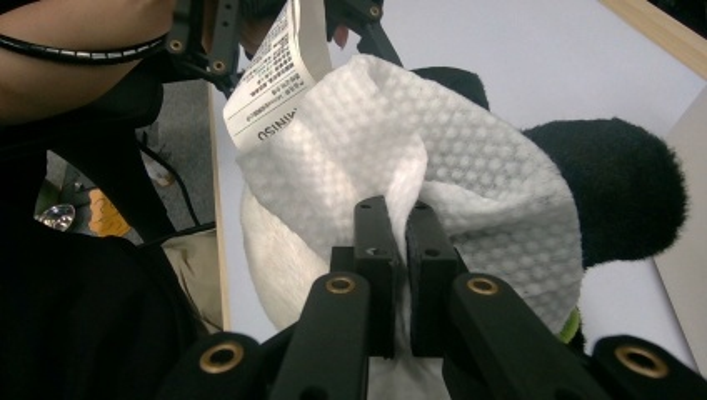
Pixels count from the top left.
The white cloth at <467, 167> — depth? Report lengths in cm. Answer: About 10.6cm from the camera.
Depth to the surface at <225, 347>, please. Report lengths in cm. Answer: 5.7cm from the camera.
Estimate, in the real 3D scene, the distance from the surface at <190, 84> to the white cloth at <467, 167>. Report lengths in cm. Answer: Best guess: 172.5cm.
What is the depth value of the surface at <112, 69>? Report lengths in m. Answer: The surface at <112, 69> sits about 0.312m away.
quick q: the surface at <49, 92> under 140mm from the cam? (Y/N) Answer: N.
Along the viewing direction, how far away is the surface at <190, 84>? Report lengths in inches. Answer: Somewhere near 62.2in.
